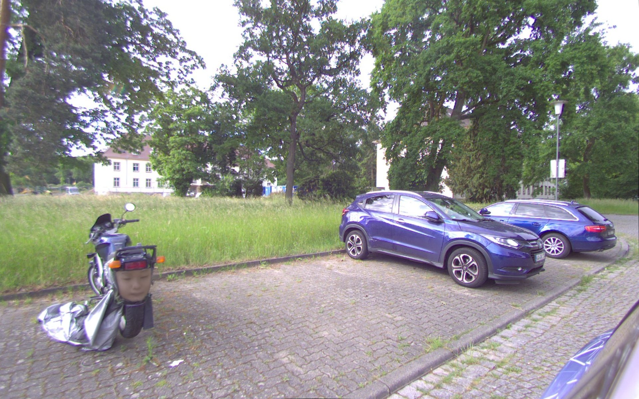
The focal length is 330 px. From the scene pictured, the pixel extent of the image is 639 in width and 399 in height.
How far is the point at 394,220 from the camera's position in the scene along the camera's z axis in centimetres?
681

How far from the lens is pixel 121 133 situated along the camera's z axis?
24.6m

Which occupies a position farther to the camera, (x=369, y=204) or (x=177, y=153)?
(x=177, y=153)

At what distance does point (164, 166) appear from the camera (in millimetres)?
43333

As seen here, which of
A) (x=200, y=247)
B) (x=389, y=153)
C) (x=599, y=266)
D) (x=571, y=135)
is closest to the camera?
(x=200, y=247)

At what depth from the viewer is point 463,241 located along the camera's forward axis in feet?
18.7

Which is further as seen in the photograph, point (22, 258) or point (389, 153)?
point (389, 153)

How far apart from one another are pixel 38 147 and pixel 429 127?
2408cm

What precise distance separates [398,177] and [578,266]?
69.8 ft

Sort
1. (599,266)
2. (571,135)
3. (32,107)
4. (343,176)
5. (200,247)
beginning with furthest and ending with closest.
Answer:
(571,135) → (343,176) → (32,107) → (599,266) → (200,247)

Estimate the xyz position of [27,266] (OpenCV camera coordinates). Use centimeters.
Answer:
(-432, 102, 496)

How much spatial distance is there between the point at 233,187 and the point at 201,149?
11.0 meters

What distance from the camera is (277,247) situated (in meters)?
7.51

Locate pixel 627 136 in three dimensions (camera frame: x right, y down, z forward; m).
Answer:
(41.06, -7.46, 43.48)

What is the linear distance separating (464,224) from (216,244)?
16.2 feet

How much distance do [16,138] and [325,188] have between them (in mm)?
22918

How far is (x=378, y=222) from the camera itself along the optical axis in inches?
279

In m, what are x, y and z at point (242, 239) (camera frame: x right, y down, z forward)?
(-1.63, 0.95, 7.44)

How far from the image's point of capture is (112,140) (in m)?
25.6

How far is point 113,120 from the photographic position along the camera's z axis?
24286 mm

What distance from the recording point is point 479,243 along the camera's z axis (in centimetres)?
547

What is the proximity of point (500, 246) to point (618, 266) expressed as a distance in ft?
16.1

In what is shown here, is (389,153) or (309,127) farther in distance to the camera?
(389,153)
